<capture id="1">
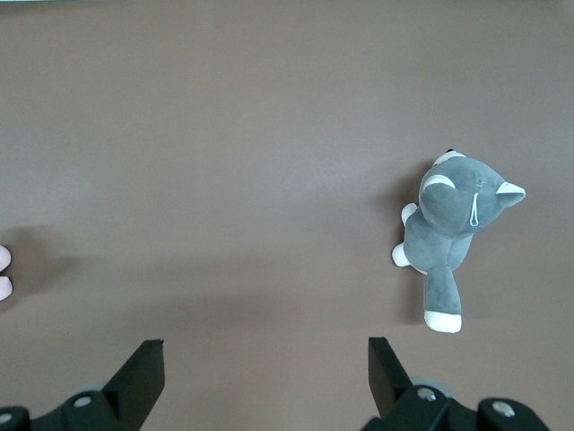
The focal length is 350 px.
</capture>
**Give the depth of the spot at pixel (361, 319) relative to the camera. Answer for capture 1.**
Around 62.2 centimeters.

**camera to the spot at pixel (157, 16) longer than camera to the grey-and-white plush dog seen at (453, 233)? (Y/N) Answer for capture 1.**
Y.

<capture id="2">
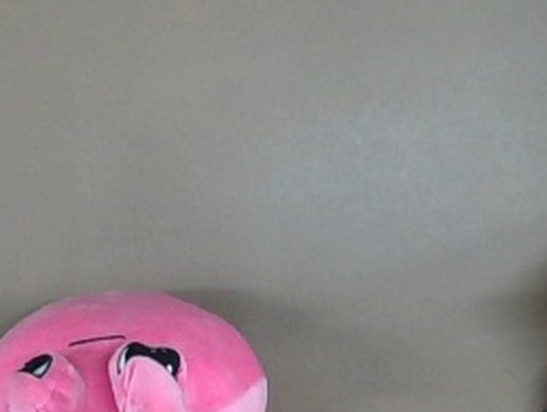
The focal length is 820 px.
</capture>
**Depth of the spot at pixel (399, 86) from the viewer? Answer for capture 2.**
I'd say 62.0 centimeters.

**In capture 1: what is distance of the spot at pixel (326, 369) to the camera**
About 62.4 centimeters from the camera.

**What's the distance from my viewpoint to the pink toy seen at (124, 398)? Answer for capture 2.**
Approximately 43.9 centimeters.

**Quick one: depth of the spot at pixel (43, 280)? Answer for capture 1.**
Around 60.8 centimeters.

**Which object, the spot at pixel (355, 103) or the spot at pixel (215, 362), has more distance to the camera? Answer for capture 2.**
The more distant is the spot at pixel (355, 103).

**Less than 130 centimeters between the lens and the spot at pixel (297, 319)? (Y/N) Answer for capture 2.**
Y.

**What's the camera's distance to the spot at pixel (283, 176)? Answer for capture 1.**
I'd estimate 61.2 centimeters.

